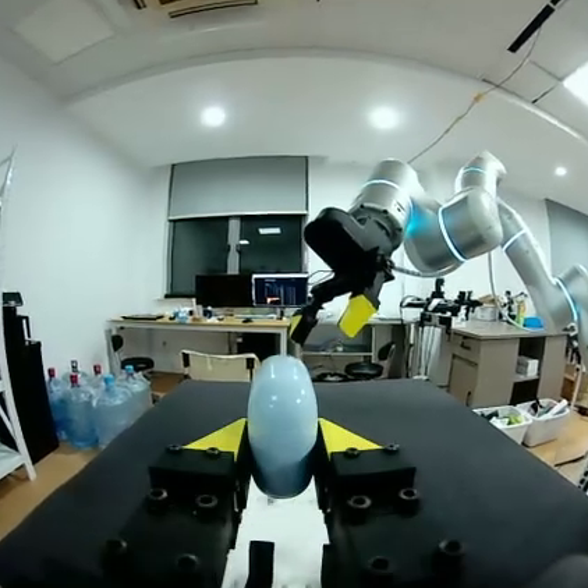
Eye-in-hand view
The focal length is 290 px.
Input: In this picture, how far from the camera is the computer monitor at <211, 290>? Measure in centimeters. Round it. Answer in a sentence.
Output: I'd estimate 276 cm.
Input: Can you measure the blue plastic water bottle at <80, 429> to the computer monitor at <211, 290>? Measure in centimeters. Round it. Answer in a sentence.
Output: It comes to 176 cm.
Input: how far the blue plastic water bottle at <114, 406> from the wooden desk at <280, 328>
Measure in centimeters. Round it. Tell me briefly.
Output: 135 cm
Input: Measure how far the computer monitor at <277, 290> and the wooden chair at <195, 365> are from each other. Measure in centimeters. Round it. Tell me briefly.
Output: Looks like 143 cm.
